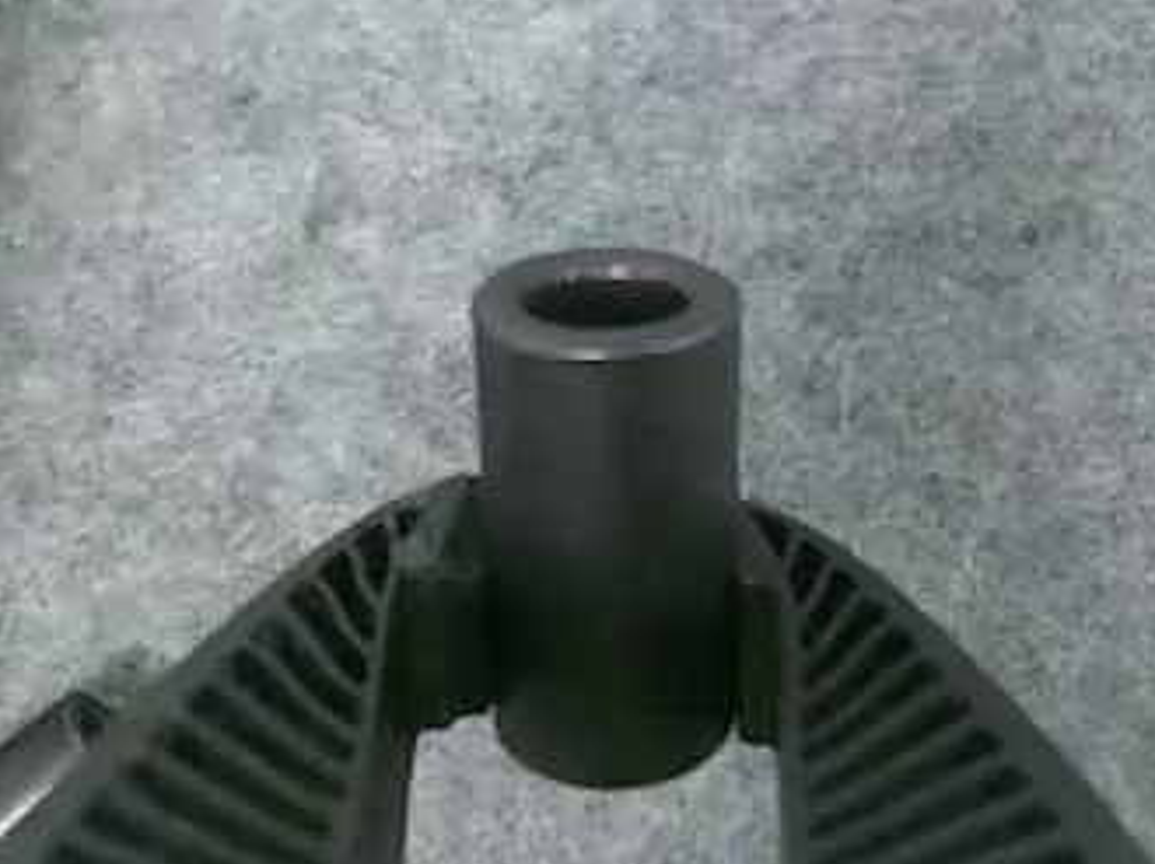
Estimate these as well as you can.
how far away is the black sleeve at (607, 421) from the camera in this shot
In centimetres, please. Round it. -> 11
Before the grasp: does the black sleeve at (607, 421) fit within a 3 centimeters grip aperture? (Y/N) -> Y
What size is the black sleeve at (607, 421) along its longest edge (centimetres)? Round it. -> 4
